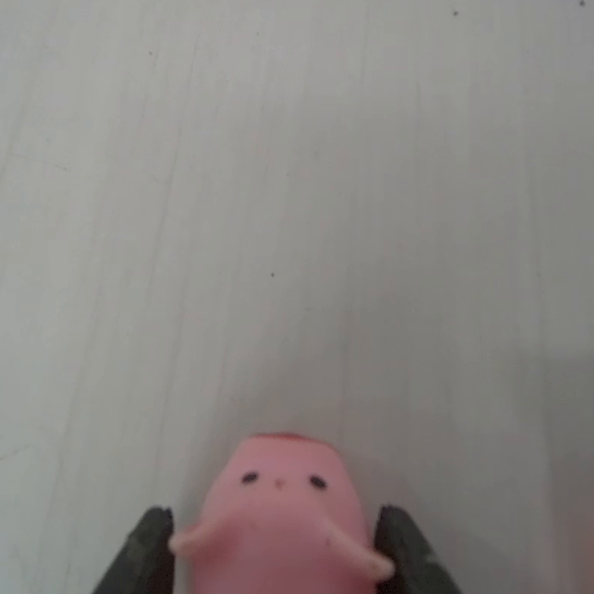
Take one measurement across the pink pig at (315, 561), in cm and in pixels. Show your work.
Real span ≈ 3.1 cm
Endpoints: (191, 561), (391, 561)
Span in the image = 391 - 191 = 200 px
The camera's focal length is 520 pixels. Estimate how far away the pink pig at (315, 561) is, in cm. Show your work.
Distance from the camera = focal length · real span / span in the image = 520 · 3.1 / 200 = 8.1 cm
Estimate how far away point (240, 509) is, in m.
0.081
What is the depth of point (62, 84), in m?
0.142
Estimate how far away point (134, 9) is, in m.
0.150
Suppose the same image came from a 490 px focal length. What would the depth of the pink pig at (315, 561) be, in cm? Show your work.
Distance from the camera = focal length · real span / span in the image = 490 · 3.1 / 200 = 7.6 cm
